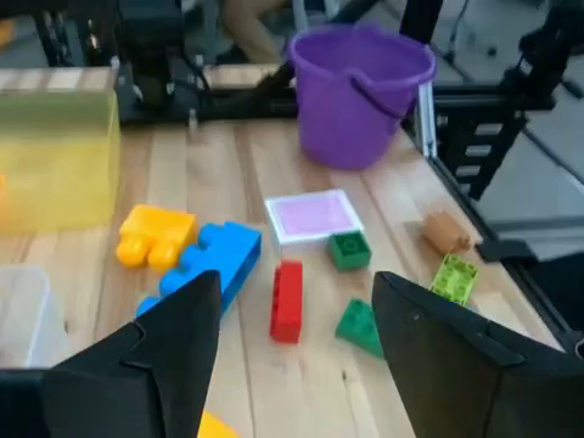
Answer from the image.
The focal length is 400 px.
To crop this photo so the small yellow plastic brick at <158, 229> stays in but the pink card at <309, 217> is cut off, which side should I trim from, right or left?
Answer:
Right
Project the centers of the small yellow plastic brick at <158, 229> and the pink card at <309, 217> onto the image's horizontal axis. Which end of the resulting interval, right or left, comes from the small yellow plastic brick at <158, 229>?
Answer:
Left
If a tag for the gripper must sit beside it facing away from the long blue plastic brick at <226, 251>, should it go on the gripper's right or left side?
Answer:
Right
